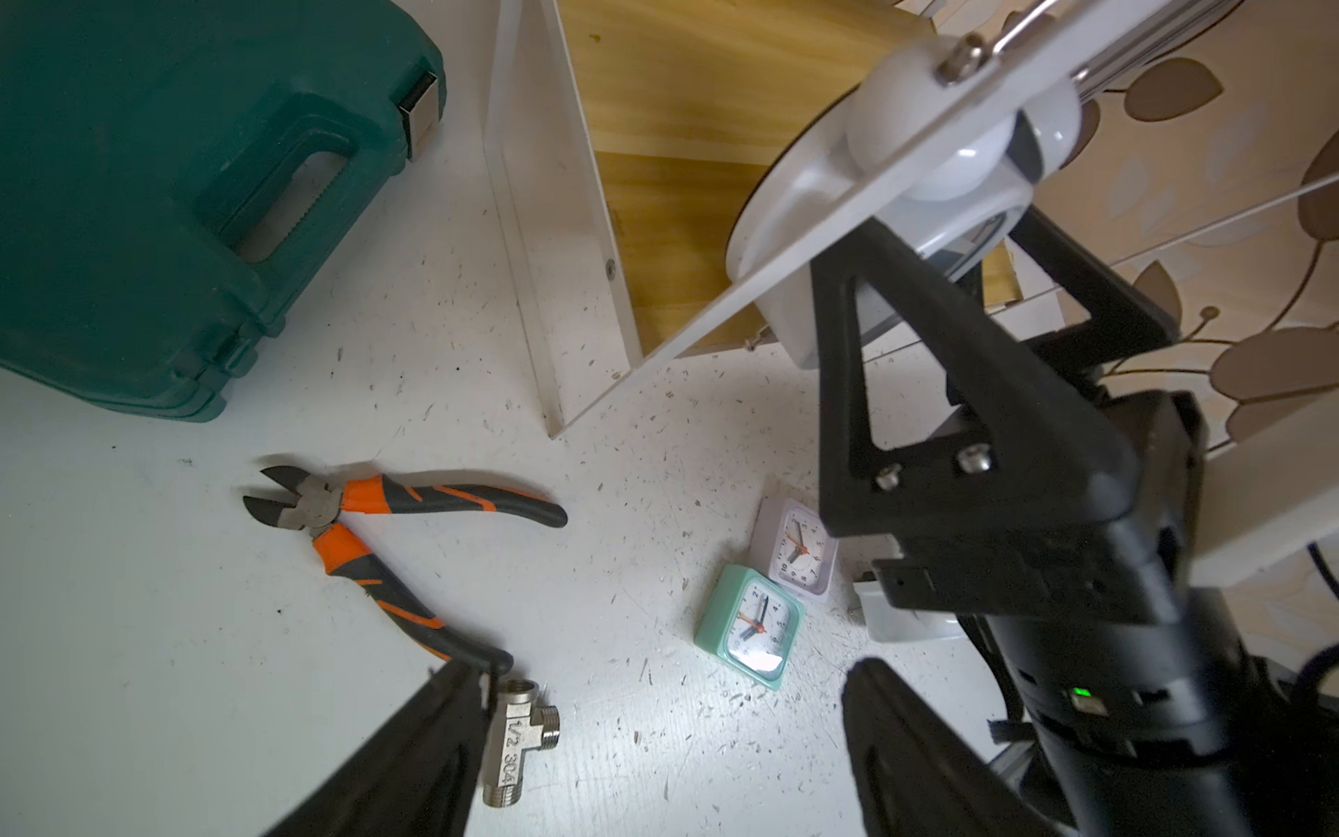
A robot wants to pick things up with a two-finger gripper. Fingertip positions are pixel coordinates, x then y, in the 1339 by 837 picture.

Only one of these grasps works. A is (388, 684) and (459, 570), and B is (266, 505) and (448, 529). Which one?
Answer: A

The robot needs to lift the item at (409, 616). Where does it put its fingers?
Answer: [[358, 608], [475, 469]]

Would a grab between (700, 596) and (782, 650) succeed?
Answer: Yes

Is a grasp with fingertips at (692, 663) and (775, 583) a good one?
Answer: No

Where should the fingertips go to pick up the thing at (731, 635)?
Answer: [[735, 554], [737, 691]]

